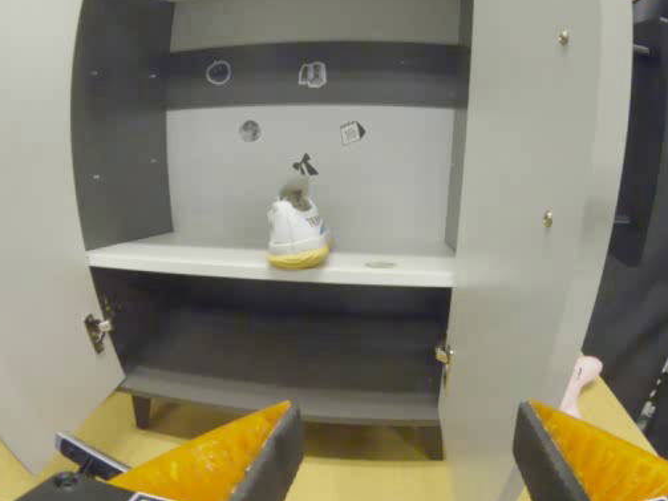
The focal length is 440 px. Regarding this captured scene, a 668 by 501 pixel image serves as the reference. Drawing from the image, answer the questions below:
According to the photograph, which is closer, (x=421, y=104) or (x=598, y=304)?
(x=421, y=104)

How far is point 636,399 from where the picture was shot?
1054 mm

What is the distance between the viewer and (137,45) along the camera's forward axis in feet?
1.810

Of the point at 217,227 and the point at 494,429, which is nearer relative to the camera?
the point at 494,429

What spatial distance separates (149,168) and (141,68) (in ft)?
0.628

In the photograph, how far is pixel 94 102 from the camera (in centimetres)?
48.3

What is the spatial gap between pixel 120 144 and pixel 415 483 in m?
0.690

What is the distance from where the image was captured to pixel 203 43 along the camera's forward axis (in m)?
0.649

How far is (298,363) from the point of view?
0.605 metres

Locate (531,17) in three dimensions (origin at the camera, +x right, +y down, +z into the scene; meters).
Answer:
(0.112, -0.161, 0.199)

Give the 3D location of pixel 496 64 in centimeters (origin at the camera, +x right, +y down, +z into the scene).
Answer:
(11.9, -16.5, 28.2)

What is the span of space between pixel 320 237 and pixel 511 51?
300 mm

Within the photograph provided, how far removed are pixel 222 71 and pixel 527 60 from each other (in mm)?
592

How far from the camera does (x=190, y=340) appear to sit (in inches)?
26.04

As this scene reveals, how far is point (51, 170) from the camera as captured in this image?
0.414 metres

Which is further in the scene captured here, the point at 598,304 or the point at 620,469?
the point at 598,304

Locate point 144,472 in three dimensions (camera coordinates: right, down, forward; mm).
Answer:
(-57, 70, 96)

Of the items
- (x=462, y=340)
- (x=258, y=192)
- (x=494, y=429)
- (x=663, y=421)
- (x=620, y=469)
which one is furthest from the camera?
(x=663, y=421)

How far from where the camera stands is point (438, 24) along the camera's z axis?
23.04 inches

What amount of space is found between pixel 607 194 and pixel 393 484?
52.0cm

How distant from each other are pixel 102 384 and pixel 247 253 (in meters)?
0.298

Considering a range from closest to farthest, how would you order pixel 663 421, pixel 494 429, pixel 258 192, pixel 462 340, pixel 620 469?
pixel 620 469 → pixel 494 429 → pixel 462 340 → pixel 258 192 → pixel 663 421

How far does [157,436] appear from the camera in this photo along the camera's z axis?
582mm
